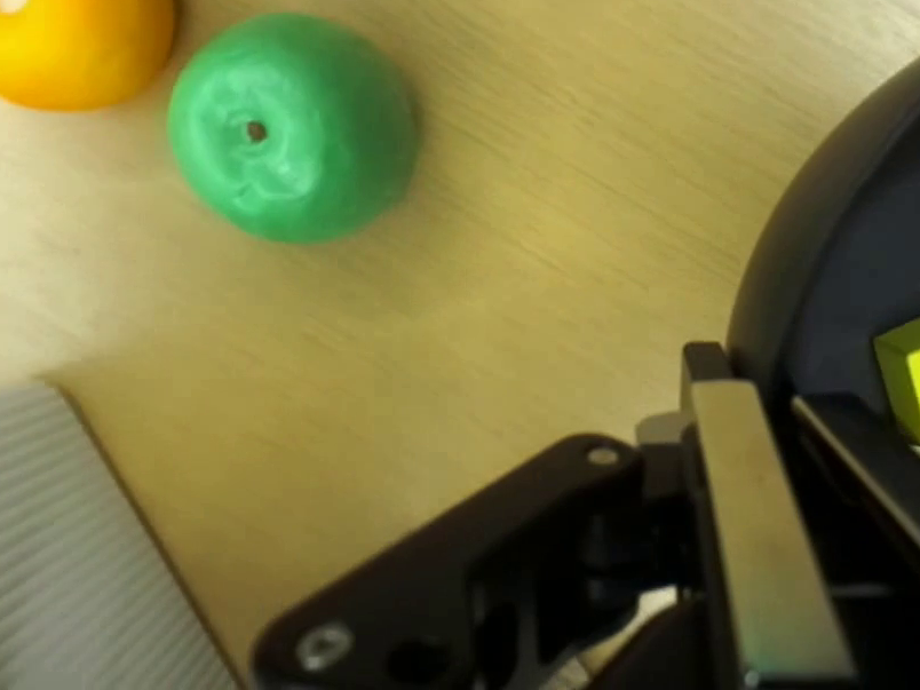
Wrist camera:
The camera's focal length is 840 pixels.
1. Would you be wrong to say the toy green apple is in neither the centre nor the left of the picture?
Yes
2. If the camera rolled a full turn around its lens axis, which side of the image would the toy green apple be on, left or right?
Left
